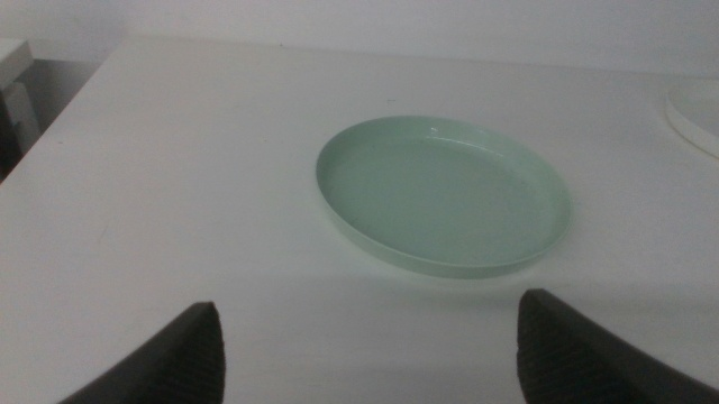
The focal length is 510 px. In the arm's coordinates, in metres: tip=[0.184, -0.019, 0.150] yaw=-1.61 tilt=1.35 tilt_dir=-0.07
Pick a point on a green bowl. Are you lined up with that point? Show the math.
Green bowl: at (442, 193)
Spot straight below the gripper: below the image
Error right in the image ≈ 0.070 m
Error up in the image ≈ 0.236 m
Image right, in the arm's axes = (cos(yaw), sin(yaw)) = (cos(-1.61), sin(-1.61)) = (-0.039, -0.999)
Image up, in the arm's axes = (-sin(yaw), cos(yaw)) = (0.999, -0.039)
Move = error right × image right + error up × image up = 0.070 × (-0.039, -0.999) + 0.236 × (0.999, -0.039) = (0.233, -0.079) m
New position = tip + move = (0.184, -0.019) + (0.233, -0.079) = (0.417, -0.098) m
Distance to move = √(0.233² + (-0.079)²) = 0.246 m
Lined up (within 0.02 m)? 0.246 ≥ 0.02, so no
